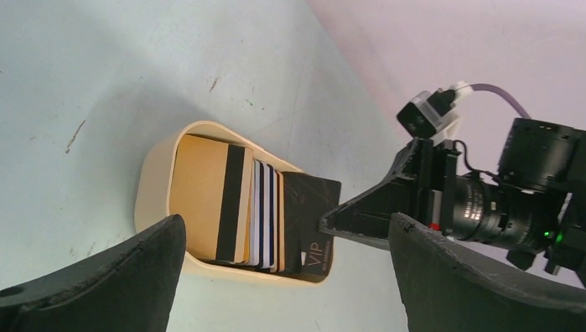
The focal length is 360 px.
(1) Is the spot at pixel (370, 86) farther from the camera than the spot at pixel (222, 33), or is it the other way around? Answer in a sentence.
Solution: The spot at pixel (370, 86) lies farther out.
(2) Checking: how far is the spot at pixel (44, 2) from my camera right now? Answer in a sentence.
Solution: It's roughly 225 mm from the lens.
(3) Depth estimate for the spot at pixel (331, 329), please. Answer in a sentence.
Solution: It's 384 mm away.
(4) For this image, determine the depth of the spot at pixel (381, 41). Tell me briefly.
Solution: About 575 mm.
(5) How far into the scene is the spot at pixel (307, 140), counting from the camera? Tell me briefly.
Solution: Close to 443 mm.
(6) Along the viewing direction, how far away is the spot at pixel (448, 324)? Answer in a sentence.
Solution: It's 92 mm away.
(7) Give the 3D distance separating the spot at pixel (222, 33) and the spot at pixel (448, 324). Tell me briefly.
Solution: About 339 mm apart.
